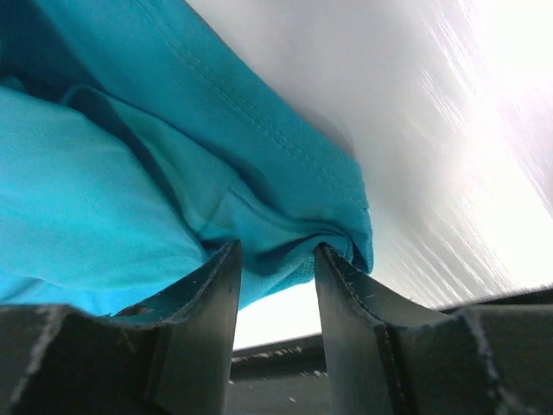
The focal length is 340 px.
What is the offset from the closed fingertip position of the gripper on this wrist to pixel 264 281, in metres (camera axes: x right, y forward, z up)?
(-0.006, 0.014, -0.019)

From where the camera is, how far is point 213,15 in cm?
11.3

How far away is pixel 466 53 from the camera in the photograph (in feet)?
0.316

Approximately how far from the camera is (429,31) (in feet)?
0.315

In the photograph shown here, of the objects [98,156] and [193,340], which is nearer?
[193,340]

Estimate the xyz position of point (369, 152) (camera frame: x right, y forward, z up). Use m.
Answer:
(0.034, 0.126, 0.021)

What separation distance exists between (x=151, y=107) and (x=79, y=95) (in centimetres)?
3.1

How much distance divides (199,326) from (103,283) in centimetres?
14.9

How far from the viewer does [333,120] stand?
0.404ft

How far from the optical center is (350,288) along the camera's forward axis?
0.089 m

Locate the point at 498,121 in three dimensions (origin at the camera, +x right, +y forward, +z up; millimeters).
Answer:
(69, 105, 27)

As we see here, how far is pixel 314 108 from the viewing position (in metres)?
0.123

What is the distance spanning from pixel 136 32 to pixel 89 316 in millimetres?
114

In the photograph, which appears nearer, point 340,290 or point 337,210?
point 340,290

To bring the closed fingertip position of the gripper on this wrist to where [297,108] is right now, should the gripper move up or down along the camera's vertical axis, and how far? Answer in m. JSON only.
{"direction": "up", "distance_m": 0.054}

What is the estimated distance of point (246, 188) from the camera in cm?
14.0

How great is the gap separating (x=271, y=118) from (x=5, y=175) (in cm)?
12.9

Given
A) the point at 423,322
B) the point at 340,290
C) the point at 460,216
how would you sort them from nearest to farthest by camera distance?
the point at 423,322
the point at 340,290
the point at 460,216

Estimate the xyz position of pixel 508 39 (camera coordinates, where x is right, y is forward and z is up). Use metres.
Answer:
(0.063, 0.091, 0.046)

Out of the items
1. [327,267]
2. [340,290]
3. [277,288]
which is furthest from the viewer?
[277,288]

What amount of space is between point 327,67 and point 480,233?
88 millimetres

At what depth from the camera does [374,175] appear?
0.431 ft

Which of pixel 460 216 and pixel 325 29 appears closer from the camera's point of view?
pixel 325 29

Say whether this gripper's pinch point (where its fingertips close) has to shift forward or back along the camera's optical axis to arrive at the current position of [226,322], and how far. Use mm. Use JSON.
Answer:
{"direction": "back", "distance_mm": 46}

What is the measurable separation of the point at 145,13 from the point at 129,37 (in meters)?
0.011

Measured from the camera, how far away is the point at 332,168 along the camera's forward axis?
0.427 ft

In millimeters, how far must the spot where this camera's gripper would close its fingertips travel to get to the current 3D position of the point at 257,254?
12
